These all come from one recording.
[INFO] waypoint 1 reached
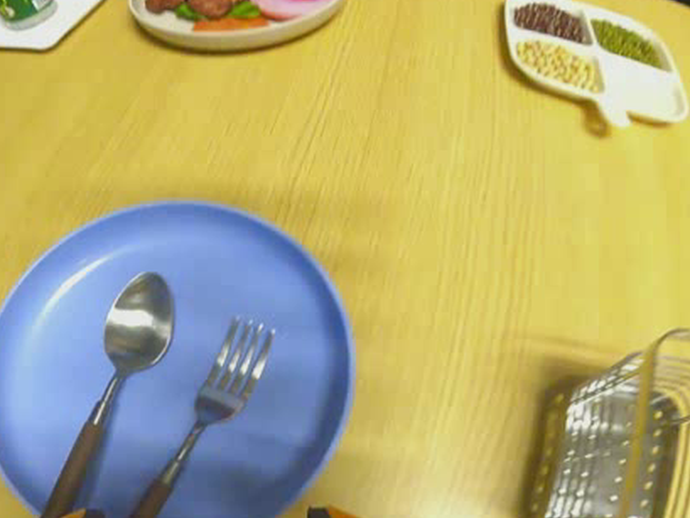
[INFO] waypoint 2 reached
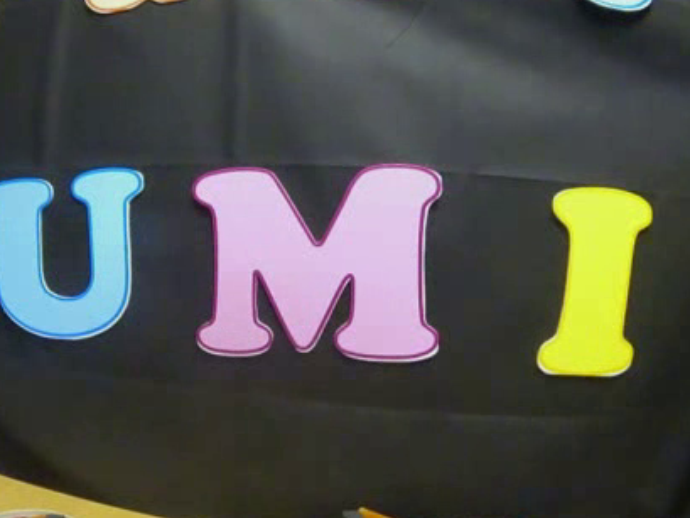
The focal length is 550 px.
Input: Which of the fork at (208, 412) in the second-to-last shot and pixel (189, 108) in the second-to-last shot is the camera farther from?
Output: pixel (189, 108) in the second-to-last shot
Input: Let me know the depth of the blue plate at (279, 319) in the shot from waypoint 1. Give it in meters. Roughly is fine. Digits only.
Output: 0.29
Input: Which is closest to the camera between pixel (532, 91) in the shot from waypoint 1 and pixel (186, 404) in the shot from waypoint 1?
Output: pixel (186, 404) in the shot from waypoint 1
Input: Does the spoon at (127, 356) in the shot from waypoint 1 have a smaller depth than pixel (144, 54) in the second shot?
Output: Yes.
